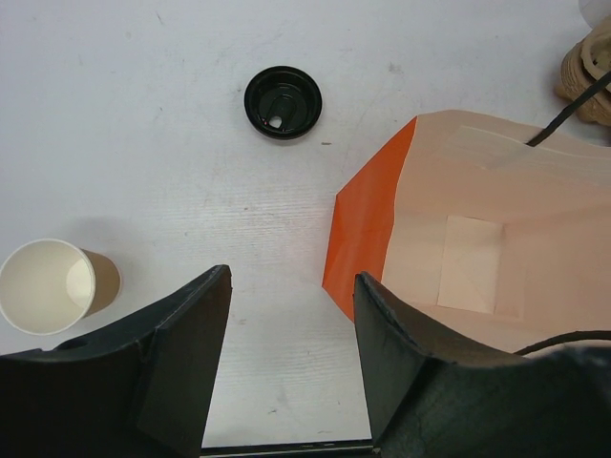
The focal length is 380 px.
Q: What move, in inches along the camera axes (x right, y down, z forward), would bring the gripper's fingertips exactly to the cup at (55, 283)?
A: (-10.5, 1.5, 10.1)
Q: Where does the black lid lie, in inches, relative to the point between the gripper's closed fingertips? Use camera axes x right, y down, z forward.
A: (-0.8, -7.0, 11.7)
